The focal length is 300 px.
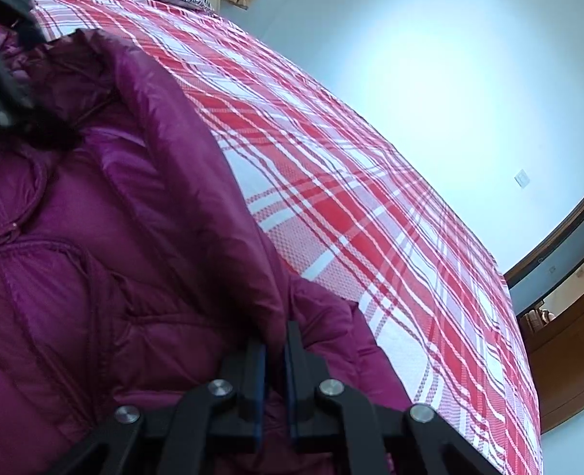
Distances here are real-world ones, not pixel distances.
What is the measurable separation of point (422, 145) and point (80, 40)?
1.907 meters

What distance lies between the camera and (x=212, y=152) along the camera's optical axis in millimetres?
111

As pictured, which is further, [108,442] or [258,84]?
[258,84]

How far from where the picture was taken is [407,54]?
1.518m

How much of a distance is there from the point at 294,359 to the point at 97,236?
0.264 feet

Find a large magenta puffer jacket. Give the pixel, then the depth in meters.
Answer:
(59,275), 0.073 meters

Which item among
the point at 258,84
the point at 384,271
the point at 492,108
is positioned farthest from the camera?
the point at 492,108

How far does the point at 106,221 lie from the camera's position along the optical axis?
0.312ft

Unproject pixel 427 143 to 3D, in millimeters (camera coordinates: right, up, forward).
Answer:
(864, 597, 1668)

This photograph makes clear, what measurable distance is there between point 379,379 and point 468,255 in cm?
55.8

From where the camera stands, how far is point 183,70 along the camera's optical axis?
0.293m

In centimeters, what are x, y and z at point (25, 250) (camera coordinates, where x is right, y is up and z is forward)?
(-8.9, -0.2, 6.9)

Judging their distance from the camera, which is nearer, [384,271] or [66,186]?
[66,186]

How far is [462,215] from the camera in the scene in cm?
170.3

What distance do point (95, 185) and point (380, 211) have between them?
0.939ft

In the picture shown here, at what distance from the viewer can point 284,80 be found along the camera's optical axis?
0.568 meters

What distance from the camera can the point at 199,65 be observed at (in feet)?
1.112

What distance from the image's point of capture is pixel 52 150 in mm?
97
